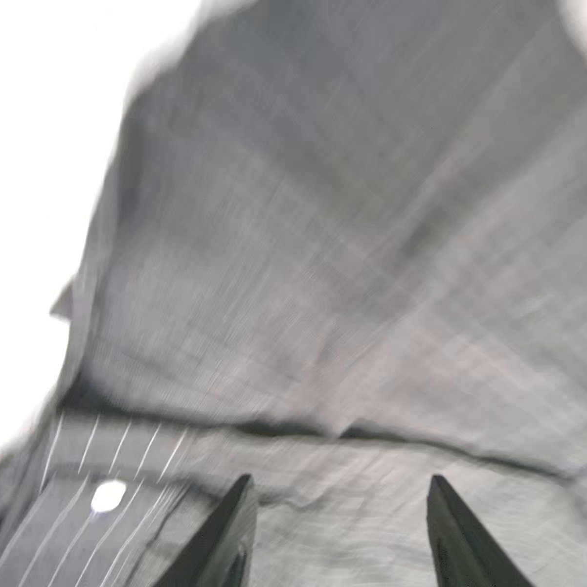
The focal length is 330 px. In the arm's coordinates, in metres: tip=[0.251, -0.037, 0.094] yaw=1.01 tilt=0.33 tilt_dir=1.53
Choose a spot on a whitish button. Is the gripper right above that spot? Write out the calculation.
Whitish button: at (109, 495)
Where the gripper would land: (290, 353)
Offset right in the picture ≈ -0.096 m
Offset up in the picture ≈ -0.061 m
Picture right, in the arm's axes = (cos(yaw), sin(yaw)) = (cos(1.01), sin(1.01)) = (0.532, 0.847)
Picture up, in the arm's axes = (-sin(yaw), cos(yaw)) = (-0.847, 0.532)
Move = offset right × picture right + offset up × picture up = -0.096 × (0.532, 0.847) + (-0.061) × (-0.847, 0.532) = (0.001, -0.114) m
Target = tip + move = (0.251, -0.037) + (0.001, -0.114) = (0.252, -0.151) m
Distance to move = √(0.001² + (-0.114)²) = 0.114 m
Lined up (within 0.02 m)? 0.114 ≥ 0.02, so no
